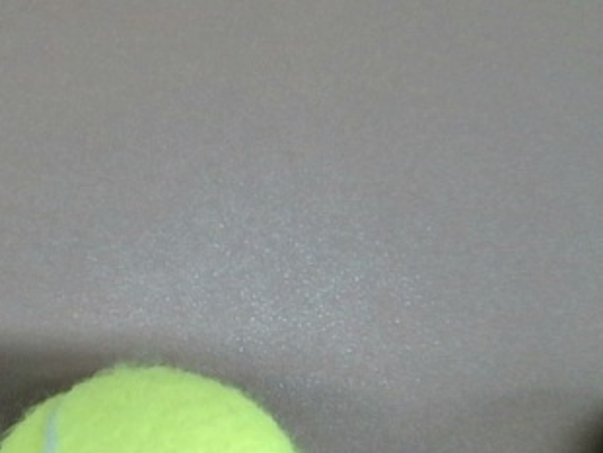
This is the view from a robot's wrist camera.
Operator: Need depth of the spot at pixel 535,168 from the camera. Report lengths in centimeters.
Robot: It's about 20.9 centimeters away.
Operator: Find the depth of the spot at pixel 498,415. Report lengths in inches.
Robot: About 7.7 inches from the camera.
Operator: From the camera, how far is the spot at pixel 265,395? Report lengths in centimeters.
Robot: Estimated at 18.2 centimeters.
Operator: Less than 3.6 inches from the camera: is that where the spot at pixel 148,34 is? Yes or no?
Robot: no
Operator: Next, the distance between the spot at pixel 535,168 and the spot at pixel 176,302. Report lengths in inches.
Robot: Just about 4.0 inches.
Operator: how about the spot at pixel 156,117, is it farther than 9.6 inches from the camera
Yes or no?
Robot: no
